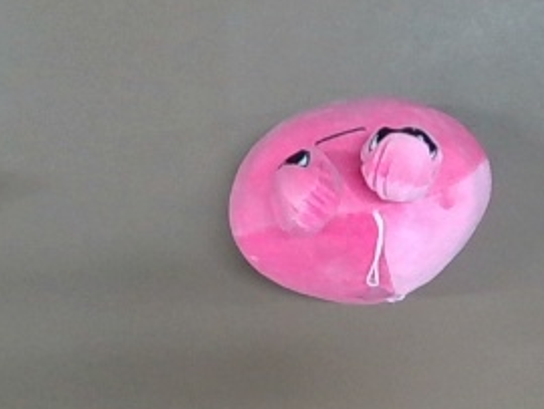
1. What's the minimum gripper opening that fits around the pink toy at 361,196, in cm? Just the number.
18.1
